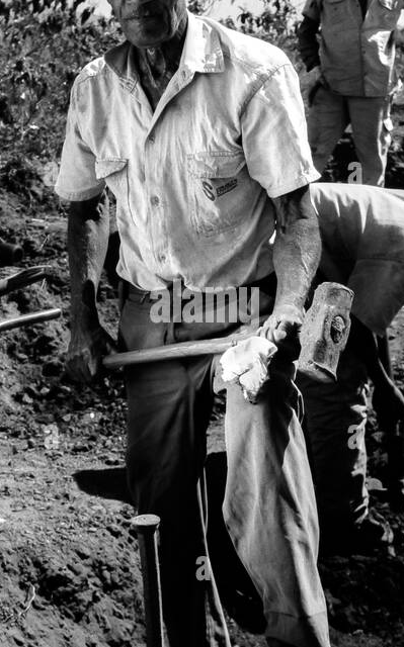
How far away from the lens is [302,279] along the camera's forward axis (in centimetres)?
303

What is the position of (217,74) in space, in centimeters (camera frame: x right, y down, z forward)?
(4, -61, 316)

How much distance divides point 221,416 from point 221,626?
9.75 ft

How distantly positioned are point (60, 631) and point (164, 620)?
96 centimetres

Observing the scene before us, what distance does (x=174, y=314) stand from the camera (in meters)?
3.28

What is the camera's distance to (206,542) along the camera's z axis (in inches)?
133

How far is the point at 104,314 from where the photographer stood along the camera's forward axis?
7.36 m

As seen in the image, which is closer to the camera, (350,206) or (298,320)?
(298,320)

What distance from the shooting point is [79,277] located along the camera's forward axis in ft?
11.6

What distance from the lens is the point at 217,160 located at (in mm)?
3174

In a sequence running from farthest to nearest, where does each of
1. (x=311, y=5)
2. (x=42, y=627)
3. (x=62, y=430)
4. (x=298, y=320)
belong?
(x=311, y=5) → (x=62, y=430) → (x=42, y=627) → (x=298, y=320)

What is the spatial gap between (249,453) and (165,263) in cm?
56

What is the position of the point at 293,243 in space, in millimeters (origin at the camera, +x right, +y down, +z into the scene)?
(218, -192, 3068)

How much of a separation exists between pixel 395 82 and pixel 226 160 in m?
4.74

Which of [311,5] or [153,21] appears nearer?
[153,21]

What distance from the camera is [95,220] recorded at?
3.62m

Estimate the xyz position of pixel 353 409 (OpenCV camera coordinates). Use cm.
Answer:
(60, 34, 503)

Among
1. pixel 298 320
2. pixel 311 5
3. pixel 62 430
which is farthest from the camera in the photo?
pixel 311 5

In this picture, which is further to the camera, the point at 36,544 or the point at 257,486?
the point at 36,544

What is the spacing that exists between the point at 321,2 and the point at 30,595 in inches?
172

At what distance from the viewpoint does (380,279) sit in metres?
4.67

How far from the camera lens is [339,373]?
4.94 meters

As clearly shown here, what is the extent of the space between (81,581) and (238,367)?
189cm
